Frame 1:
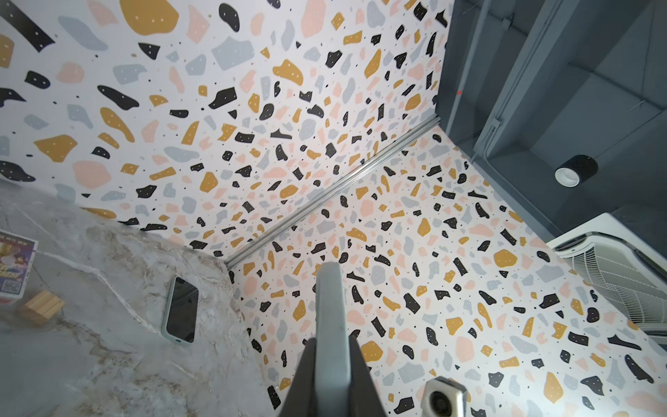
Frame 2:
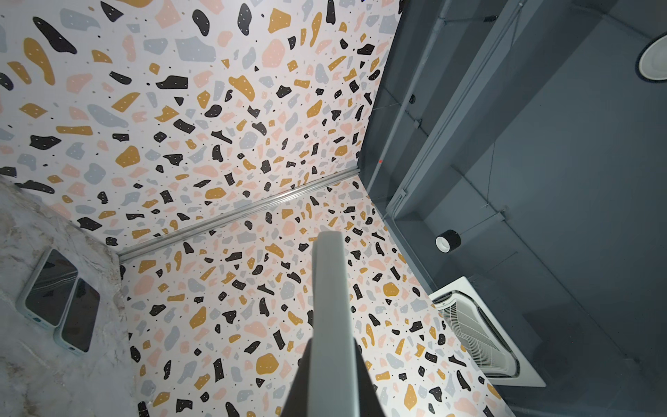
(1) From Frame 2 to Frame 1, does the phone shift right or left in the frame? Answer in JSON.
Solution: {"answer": "right"}
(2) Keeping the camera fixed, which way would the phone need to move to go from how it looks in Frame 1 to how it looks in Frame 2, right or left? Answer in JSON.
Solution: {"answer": "left"}
